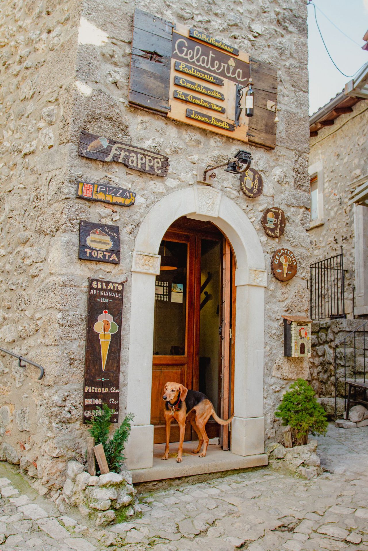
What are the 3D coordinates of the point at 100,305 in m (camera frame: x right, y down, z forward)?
(-0.69, 0.25, 3.73)

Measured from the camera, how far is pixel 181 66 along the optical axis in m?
4.35

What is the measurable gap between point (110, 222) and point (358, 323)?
16.6ft

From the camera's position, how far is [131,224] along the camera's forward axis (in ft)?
13.1

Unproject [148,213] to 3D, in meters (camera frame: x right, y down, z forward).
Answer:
(-0.32, -0.55, 4.07)

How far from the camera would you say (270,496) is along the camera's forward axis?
373 centimetres

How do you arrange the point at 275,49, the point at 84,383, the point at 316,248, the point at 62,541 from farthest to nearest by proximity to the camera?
the point at 316,248 > the point at 275,49 > the point at 84,383 > the point at 62,541

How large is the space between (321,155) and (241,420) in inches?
287

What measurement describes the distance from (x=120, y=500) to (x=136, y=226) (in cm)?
217

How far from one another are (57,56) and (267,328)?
3.31 m

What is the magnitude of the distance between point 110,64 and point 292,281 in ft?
9.24

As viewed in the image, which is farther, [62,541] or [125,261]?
[125,261]

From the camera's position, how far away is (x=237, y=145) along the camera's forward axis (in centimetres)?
476

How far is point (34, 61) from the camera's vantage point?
4496mm

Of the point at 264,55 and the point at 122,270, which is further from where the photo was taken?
the point at 264,55

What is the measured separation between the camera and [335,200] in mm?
9422

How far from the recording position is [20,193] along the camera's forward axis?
174 inches

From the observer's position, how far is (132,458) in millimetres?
3750

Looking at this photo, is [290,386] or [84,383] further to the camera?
[290,386]

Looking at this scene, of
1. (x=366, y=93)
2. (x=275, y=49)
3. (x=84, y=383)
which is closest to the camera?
(x=84, y=383)

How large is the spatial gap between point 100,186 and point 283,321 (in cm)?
235

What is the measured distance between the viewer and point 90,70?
3.92 metres

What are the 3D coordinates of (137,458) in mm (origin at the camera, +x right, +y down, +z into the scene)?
(-385, 1523, 3770)
